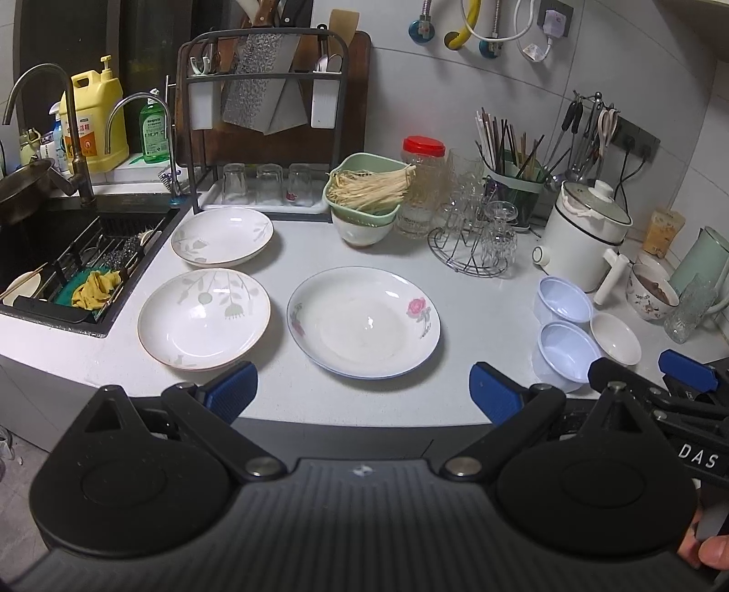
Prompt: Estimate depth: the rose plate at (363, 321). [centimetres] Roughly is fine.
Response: 48

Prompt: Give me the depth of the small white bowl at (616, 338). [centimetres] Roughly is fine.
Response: 49

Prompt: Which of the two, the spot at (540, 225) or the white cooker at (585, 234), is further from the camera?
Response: spot at (540, 225)

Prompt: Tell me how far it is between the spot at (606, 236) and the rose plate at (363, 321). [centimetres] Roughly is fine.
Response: 48

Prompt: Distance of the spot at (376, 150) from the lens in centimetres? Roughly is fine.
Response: 75

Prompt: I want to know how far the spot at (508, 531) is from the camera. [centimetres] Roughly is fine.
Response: 4

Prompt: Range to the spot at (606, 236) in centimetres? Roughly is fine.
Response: 52

